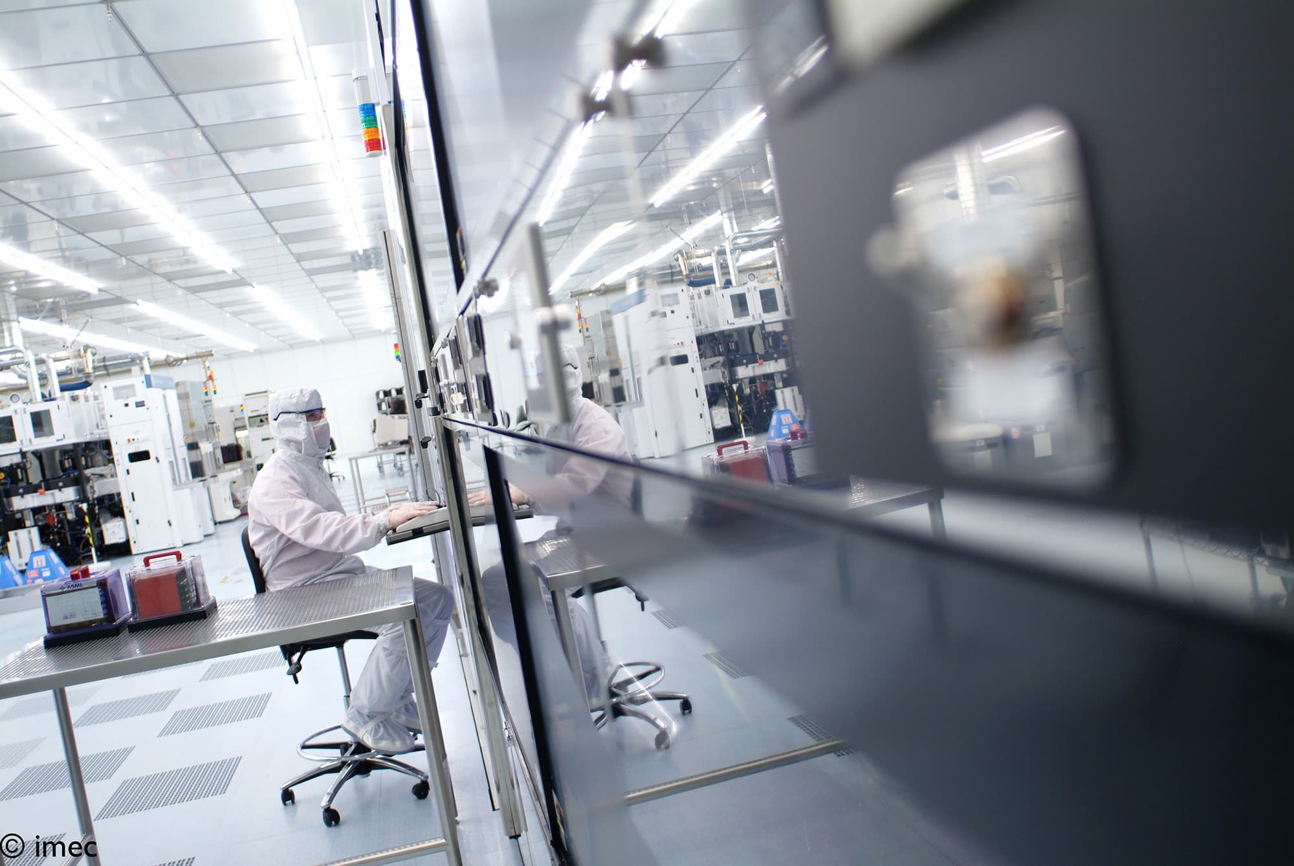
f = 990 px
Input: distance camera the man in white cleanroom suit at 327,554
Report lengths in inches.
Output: 158.7 inches
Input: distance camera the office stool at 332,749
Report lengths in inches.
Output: 156.6 inches
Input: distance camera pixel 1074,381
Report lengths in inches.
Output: 42.2 inches
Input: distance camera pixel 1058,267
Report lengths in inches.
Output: 42.2 inches
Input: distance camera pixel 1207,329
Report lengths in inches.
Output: 41.2 inches
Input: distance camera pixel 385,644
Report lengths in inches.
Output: 145.3 inches
